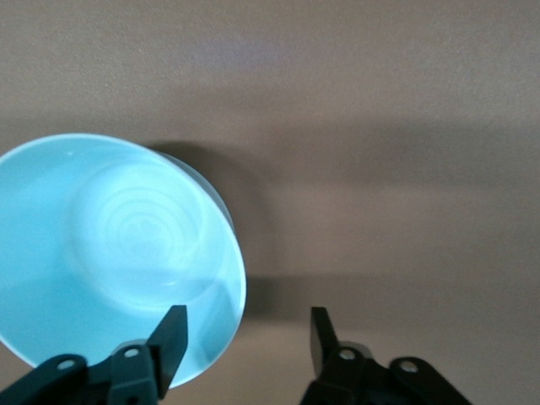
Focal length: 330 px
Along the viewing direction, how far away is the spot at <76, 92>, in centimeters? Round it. 16
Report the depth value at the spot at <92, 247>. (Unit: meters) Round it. 0.17
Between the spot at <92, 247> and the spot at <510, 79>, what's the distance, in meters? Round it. 0.22
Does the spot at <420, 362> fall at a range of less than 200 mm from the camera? Yes.
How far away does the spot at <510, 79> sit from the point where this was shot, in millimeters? 149
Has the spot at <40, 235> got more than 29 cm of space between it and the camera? No.
